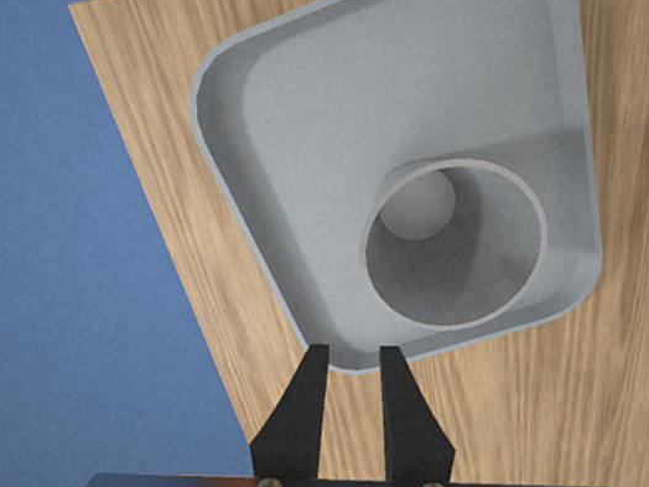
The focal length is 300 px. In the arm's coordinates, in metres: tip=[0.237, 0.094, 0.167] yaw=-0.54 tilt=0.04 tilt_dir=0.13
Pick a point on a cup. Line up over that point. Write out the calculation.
Cup: pixel (451, 242)
Spot straight below the gripper: (352, 230)
Offset right in the picture ≈ 0.069 m
Offset up in the picture ≈ 0.000 m
Picture right, in the arm's axes = (cos(yaw), sin(yaw)) = (cos(-0.54), sin(-0.54)) = (0.858, -0.514)
Picture up, in the arm's axes = (-sin(yaw), cos(yaw)) = (0.514, 0.858)
Move = offset right · picture right + offset up · picture up = 0.069 · (0.858, -0.514) + 0.000 · (0.514, 0.858) = (0.059, -0.035) m
Goal = tip + move = (0.237, 0.094) + (0.059, -0.035) = (0.296, 0.059) m
Distance to move = √(0.059² + (-0.035)²) = 0.069 m
Lined up before moving (within 0.02 m)? 0.069 ≥ 0.02, so no
